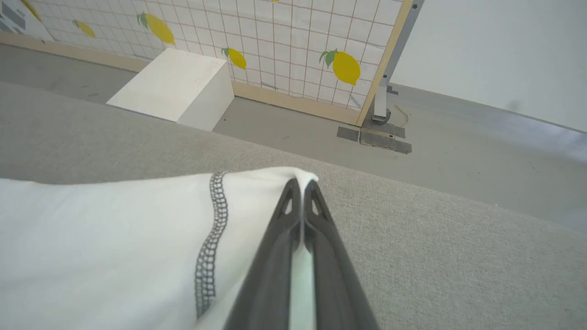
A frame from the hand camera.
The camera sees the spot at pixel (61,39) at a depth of 862mm.
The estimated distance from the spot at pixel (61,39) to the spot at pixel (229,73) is 755mm.
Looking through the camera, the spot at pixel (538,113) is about 754mm away.
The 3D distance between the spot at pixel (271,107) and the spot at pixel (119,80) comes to 630mm.
